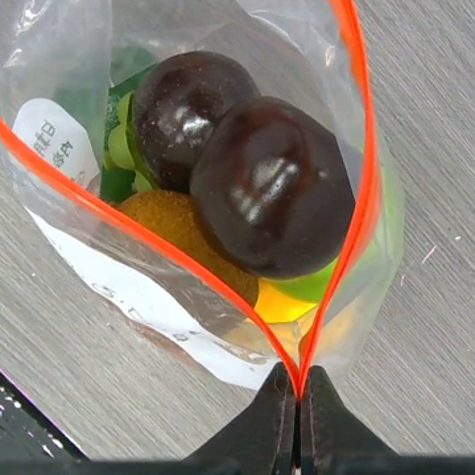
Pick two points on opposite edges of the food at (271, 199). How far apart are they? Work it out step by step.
Actual span: about 5.4 cm
Edges: (239, 264), (312, 117)
Span in pixels = sqrt((312 - 239)^2 + (264 - 117)^2) = 164 px
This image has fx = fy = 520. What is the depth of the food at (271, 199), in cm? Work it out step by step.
Distance from the camera = focal length * actual span / span in pixels = 520 * 5.4 / 164 = 17.1 cm
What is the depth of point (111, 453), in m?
0.344
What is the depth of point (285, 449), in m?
0.088
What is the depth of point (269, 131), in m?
0.164
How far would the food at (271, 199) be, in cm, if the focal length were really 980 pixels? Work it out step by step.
Distance from the camera = focal length * actual span / span in pixels = 980 * 5.4 / 164 = 32.3 cm
